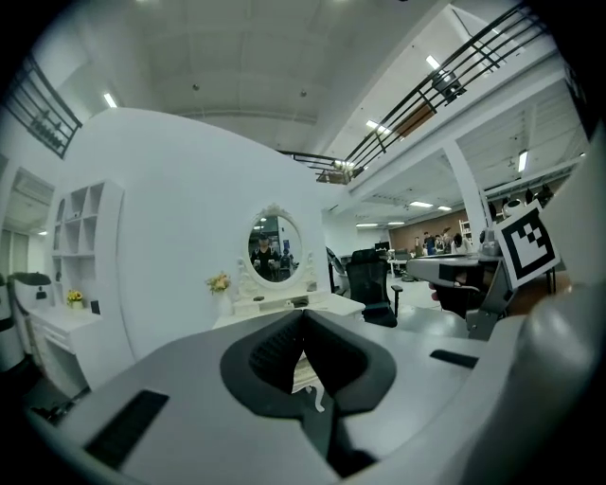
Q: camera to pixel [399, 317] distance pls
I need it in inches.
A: 76.1 in from the camera.
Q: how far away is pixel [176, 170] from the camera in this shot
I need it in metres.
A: Roughly 1.011 m from the viewpoint.
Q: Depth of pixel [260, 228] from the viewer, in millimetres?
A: It's about 1229 mm away.
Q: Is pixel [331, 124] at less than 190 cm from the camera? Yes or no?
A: No.
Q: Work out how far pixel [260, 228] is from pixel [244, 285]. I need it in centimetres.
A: Around 50.1 cm, point to point.
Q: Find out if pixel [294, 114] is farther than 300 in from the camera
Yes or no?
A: No.
